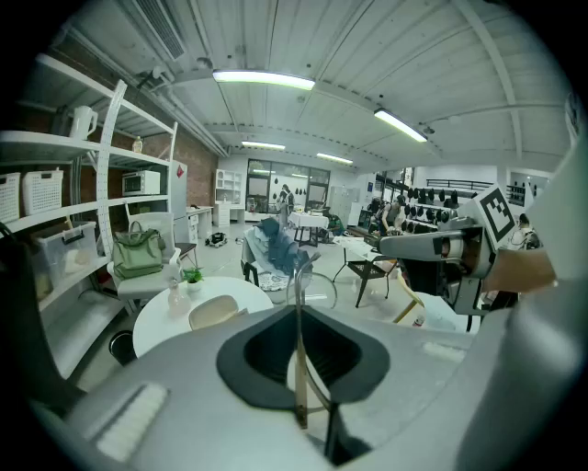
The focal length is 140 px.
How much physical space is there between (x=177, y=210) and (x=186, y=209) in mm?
661

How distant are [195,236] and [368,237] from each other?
297.3 cm

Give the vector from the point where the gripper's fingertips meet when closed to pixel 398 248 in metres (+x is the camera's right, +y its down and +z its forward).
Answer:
(0.119, -0.039, 0.041)

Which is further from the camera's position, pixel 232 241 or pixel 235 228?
pixel 235 228

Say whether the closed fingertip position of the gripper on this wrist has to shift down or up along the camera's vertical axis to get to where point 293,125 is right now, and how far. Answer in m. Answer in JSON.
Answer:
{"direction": "up", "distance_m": 2.722}

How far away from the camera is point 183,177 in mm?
1685

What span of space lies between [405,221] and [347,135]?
8.484 ft

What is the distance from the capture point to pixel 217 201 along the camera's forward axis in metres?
4.286

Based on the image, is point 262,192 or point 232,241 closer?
point 232,241

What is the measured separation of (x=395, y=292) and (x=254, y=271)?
6.448 ft

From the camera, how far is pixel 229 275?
172.1cm

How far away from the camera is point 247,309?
1.463ft

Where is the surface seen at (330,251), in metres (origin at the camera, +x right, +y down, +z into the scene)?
(0.774, 0.327, 3.115)

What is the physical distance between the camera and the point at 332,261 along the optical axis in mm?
2576

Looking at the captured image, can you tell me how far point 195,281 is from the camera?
471mm

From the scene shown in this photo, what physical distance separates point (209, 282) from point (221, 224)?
4159 millimetres

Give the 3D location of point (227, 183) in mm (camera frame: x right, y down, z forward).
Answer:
(-2382, -1860, 4348)

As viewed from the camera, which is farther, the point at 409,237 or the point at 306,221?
the point at 306,221

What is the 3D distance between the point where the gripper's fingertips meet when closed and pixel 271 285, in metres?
0.875

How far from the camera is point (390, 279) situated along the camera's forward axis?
6.612 ft

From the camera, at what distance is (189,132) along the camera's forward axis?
2275 millimetres

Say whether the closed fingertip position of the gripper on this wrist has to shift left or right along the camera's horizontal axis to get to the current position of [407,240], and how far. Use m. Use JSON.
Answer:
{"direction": "right", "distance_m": 0.126}

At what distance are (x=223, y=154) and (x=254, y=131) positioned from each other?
1.749 meters

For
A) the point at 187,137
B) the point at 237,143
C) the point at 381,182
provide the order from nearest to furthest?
the point at 187,137
the point at 237,143
the point at 381,182

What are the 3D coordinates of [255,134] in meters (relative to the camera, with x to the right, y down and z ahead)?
(-1.075, -2.725, 3.131)

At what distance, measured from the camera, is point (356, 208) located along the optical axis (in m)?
5.096

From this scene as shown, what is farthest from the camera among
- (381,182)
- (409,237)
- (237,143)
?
(381,182)
